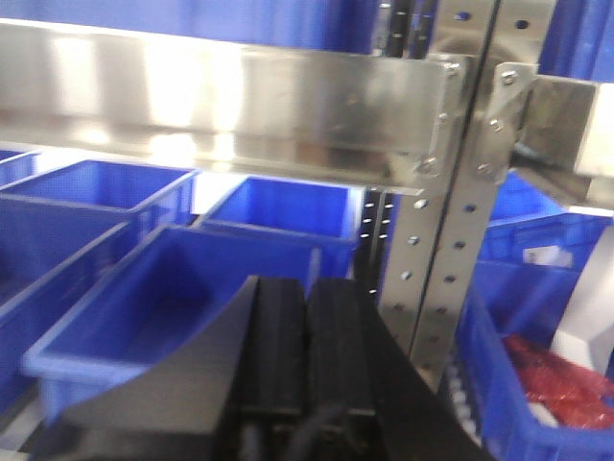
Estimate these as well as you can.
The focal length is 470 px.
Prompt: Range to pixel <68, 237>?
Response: 101.3 centimeters.

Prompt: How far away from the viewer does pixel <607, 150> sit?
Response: 36.9 centimeters.

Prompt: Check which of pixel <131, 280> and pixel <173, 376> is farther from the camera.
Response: Pixel <131, 280>.

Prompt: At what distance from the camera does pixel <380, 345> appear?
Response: 9.4 centimeters.

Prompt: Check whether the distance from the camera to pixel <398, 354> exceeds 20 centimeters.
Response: No.

